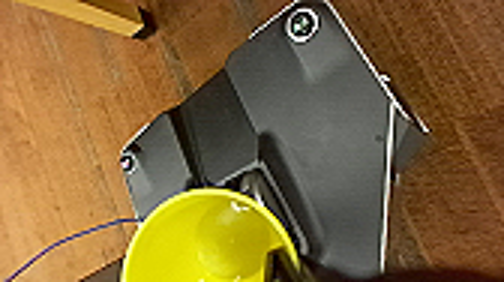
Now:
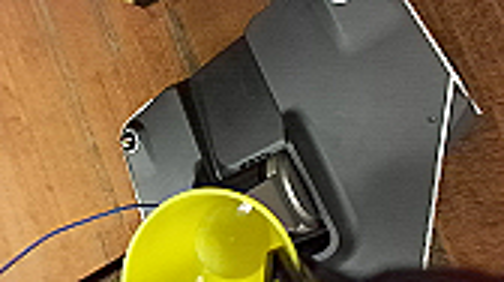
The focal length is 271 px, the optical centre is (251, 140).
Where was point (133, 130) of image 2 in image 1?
[131, 153]
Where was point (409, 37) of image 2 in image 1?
[357, 69]
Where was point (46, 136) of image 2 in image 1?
[54, 159]
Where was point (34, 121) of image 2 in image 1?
[43, 145]
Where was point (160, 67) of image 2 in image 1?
[157, 93]
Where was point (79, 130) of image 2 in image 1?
[85, 153]
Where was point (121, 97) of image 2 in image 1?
[122, 120]
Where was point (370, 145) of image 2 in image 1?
[330, 162]
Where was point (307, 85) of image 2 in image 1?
[277, 110]
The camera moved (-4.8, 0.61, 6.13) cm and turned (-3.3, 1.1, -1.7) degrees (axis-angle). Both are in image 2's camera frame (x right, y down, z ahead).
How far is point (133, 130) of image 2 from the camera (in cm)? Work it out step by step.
In image 1: (131, 153)
Lens distortion: small
Corrected for the turn = (131, 153) rotated by (3.3, -1.1, 1.7) degrees = (125, 134)
Disparity in x = 125 - 133 = -8 px, too small to triangulate
Depth by eye ≈ 62.5 cm
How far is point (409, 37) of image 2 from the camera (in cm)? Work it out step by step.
In image 1: (357, 69)
Lens distortion: small
Corrected for the turn = (357, 69) rotated by (3.3, -1.1, 1.7) degrees = (355, 56)
Disparity in x = 355 - 409 = -54 px
Pixels from centre = 355 - 251 = 104 px
Depth = (focal length · move right - pixels from centre · move ahead) / disparity = (271 · (-4.8) - 104 · 6.13) / (-54) = (-1300.8 - 637.52) / (-54) = -1938.32 / (-54) = 35.9 cm
